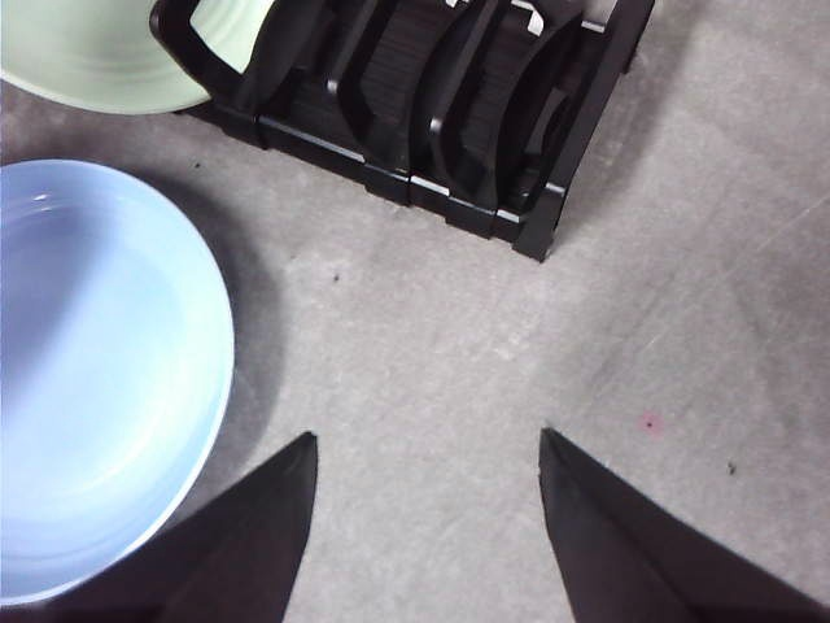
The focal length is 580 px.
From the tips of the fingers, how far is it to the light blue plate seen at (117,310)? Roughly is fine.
Roughly 23 cm.
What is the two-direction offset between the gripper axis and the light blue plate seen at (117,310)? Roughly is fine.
Left: 15 cm and down: 3 cm.
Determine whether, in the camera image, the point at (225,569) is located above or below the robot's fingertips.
Below.
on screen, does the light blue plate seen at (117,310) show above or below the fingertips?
Above.
